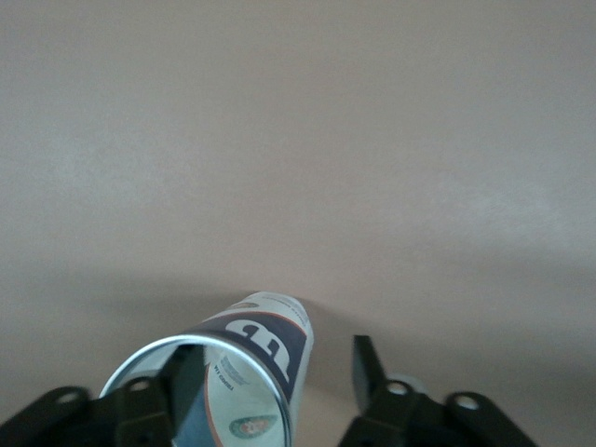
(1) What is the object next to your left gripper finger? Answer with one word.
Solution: Can
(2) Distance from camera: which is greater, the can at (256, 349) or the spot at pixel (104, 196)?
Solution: the spot at pixel (104, 196)
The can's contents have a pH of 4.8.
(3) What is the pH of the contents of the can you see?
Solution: The can's contents have a pH of 4.8.
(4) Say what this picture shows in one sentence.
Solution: A can with a white, dark and orange label sits on a plain greyish-beige surface, with two black gripper fingers at the bottom of the view.
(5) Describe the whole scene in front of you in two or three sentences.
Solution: Two black gripper fingers with visible screws reach in from the bottom corners, and the left one overlaps a can with a pale rim and a white, dark and orange label. The rest of the view is a plain, dimly lit greyish-beige surface with soft shadows.
